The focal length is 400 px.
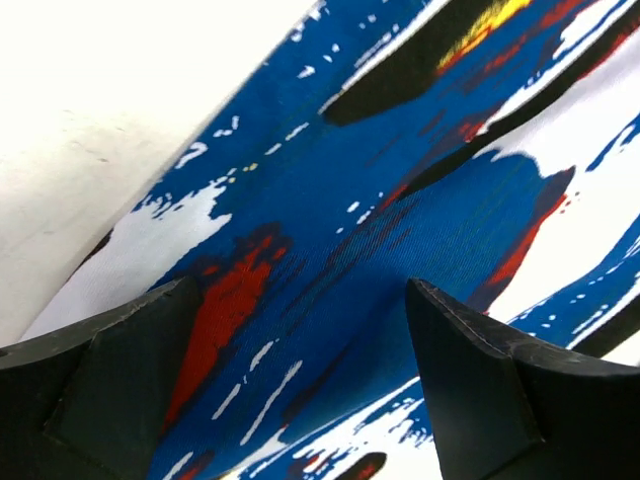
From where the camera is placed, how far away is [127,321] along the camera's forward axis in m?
0.101

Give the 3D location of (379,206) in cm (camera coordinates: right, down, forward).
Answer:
(2.2, -1.3, 15.2)

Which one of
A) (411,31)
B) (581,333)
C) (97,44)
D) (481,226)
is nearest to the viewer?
(97,44)

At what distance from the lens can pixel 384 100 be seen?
0.141 m

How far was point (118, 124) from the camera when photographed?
0.122 meters

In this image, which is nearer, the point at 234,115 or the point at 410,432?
the point at 234,115

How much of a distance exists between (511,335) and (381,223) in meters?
0.073

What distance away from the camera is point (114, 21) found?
11.4 cm

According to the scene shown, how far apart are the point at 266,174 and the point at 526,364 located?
9.9 cm

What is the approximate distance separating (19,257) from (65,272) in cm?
1.4

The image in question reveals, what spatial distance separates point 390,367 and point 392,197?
3.02 inches

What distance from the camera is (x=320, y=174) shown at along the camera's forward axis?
14.4cm

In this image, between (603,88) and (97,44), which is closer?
(97,44)

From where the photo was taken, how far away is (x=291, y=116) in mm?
136

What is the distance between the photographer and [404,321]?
0.170 meters

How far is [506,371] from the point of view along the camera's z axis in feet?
0.238

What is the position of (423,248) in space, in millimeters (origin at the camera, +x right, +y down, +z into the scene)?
(42, 3, 162)

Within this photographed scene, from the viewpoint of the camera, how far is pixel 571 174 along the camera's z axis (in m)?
0.169

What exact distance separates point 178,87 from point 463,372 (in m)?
0.116

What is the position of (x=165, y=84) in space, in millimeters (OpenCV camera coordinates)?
(-49, -49, 124)

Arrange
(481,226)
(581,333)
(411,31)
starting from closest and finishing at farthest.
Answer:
(411,31) < (481,226) < (581,333)

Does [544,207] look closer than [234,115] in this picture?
No

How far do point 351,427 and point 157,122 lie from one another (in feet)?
0.512
